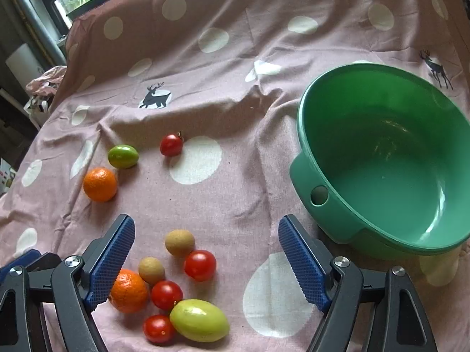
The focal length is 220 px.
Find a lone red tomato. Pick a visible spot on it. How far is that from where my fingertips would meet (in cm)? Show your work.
Where the fingertips would meet: pixel (209, 218), depth ≈ 12.9 cm
Lone red tomato: pixel (171, 144), depth ≈ 27.5 cm
Ahead = object depth - fingertip depth = 27.5 - 12.9 = 14.6 cm
Right of the fingertips ≈ -4.6 cm
Down from the fingertips ≈ -5.3 cm
Straight-line distance = √(ahead² + right² + down²) = √(14.6² + (-4.6)² + (-5.3)²) = 16.2 cm
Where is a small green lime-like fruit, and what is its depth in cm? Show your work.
Pixel: (123, 156)
Opposite edges: (123, 144), (123, 169)
Size in pixels = 169 - 144 = 25 px
Physical size ≈ 3.3 cm
Depth = focal length · physical size / size in pixels = 220 · 3.3 / 25 = 29.0 cm
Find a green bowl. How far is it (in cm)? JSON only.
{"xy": [394, 113], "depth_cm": 19.4}
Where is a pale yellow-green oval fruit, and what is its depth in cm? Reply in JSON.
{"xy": [199, 320], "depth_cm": 12.5}
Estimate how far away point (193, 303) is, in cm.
13.8
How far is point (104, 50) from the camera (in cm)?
53.3
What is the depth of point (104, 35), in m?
0.515
